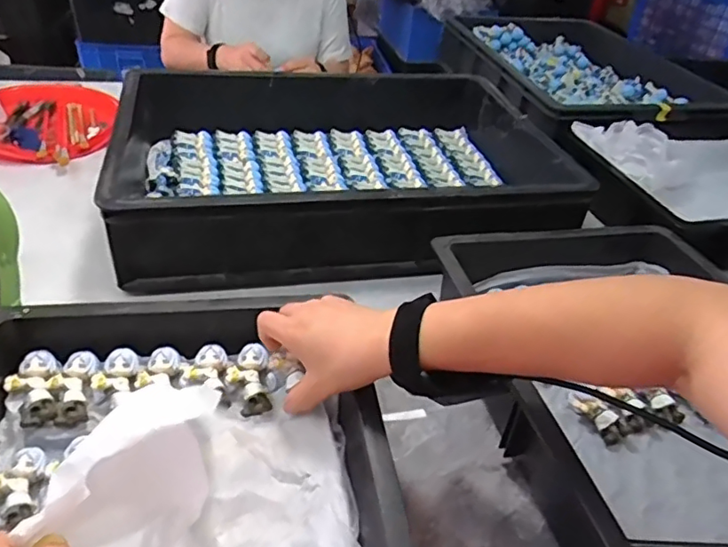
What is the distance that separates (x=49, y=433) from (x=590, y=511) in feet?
1.35

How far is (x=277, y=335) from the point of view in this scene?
0.44 meters

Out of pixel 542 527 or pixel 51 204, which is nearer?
pixel 542 527

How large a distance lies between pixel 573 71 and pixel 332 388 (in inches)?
32.52

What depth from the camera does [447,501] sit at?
456 mm

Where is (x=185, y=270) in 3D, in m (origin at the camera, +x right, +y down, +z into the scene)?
(-0.204, -0.004, 0.634)

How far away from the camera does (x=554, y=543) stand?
43.4cm

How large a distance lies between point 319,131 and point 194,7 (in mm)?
495

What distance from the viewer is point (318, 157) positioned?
85.8 centimetres

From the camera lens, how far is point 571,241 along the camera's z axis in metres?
0.61

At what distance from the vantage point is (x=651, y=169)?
73.3cm

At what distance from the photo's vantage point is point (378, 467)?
0.38 meters

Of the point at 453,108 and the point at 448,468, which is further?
the point at 453,108

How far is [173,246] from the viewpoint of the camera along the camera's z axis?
1.993 ft

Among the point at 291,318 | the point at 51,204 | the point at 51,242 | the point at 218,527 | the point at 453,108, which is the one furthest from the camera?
the point at 453,108

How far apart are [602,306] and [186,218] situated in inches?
16.67

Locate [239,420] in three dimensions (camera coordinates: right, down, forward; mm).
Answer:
(-106, 125, 473)

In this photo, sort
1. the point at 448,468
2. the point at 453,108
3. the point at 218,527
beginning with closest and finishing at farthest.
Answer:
the point at 218,527 < the point at 448,468 < the point at 453,108

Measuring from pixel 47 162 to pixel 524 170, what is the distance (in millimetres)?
689

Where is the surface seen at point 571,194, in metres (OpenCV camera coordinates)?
(0.241, -0.091, 0.645)

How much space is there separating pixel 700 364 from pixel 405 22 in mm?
1686

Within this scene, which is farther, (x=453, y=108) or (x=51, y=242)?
(x=453, y=108)

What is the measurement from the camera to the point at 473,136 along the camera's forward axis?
0.90 m
